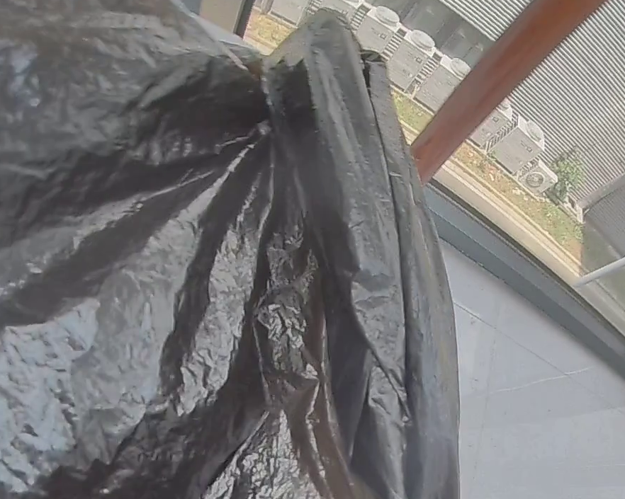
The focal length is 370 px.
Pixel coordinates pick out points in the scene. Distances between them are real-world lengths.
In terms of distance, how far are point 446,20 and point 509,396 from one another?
732 mm

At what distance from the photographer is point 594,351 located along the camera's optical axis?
2.698 feet

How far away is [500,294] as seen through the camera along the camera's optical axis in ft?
2.638

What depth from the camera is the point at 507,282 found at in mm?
794

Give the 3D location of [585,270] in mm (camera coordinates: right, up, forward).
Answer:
(653, -18, 748)

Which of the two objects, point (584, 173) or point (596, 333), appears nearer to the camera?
point (584, 173)

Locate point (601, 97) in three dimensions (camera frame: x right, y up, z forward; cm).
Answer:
(45.2, 28.8, 49.6)

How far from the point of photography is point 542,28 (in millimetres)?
162

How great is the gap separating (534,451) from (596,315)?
18.03 inches

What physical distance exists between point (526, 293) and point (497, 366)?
21.3 cm

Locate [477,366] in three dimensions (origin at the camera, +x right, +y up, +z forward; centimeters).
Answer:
(33.6, -23.4, 67.9)

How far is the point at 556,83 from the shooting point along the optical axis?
0.524 metres

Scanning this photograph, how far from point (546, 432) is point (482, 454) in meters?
0.227

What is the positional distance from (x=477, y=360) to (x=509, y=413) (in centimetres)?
14.1

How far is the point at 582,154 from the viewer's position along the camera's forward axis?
57.8 cm

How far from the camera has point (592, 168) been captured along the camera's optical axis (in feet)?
1.924

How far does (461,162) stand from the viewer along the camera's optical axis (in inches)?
28.05

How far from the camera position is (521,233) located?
0.764 meters

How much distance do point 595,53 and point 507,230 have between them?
0.424 meters

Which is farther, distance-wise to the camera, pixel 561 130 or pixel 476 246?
pixel 476 246
